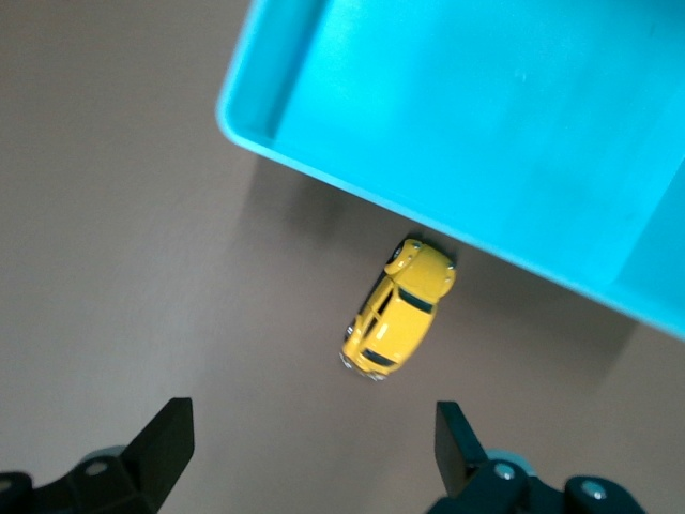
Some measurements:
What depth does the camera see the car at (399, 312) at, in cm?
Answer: About 29.4 cm.
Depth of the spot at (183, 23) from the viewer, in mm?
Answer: About 272 mm from the camera.
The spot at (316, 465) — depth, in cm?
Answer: 35.0 cm, roughly.
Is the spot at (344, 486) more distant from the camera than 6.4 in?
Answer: yes
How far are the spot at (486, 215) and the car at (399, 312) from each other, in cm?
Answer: Approximately 10.3 cm.
